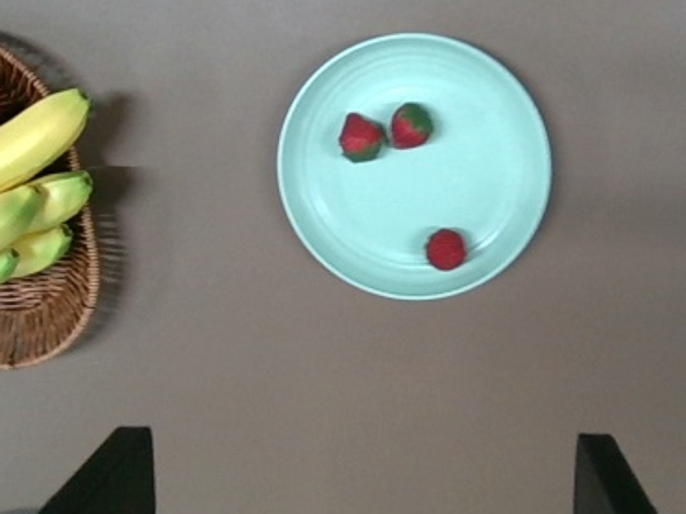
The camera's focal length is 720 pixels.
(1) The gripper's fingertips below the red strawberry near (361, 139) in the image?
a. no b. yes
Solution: b.
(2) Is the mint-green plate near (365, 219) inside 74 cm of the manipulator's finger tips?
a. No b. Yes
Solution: b.
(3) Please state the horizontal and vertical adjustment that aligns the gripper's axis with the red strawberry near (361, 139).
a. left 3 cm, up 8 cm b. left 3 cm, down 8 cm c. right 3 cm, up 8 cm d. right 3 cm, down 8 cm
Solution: a.
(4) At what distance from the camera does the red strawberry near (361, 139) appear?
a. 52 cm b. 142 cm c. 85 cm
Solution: a.
